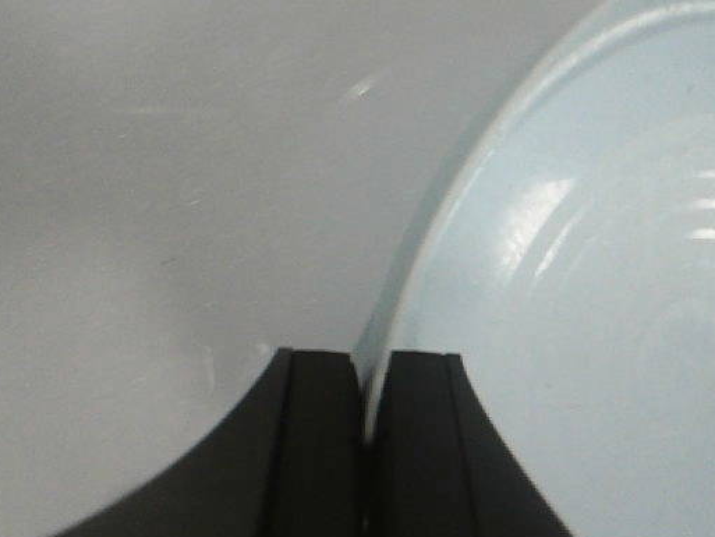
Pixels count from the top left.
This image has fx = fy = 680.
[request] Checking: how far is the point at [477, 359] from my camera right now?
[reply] 5.7 inches
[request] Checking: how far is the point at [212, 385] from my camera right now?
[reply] 7.5 inches
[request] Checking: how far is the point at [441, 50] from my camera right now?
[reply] 7.3 inches
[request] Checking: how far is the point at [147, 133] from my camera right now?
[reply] 6.8 inches
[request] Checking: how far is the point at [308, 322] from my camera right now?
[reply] 7.6 inches
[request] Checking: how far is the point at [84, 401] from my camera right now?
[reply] 7.2 inches
